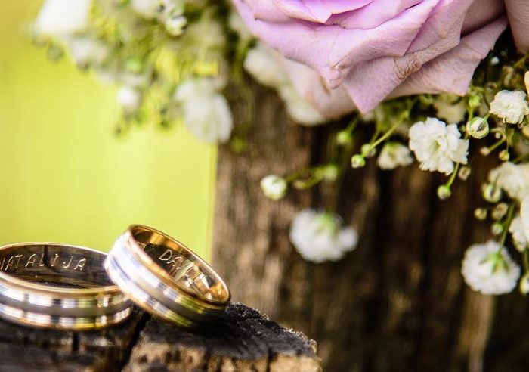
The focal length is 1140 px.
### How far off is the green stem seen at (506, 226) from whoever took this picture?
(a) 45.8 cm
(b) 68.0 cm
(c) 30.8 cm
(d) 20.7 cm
d

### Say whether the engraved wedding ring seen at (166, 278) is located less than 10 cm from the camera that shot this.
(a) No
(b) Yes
a

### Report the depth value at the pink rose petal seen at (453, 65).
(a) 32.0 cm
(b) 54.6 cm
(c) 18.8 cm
c

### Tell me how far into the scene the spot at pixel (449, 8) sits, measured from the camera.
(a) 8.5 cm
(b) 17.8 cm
b

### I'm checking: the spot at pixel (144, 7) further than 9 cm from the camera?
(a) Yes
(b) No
a

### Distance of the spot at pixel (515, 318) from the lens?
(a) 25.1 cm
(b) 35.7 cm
a

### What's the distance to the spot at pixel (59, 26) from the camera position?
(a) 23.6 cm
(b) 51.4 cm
a

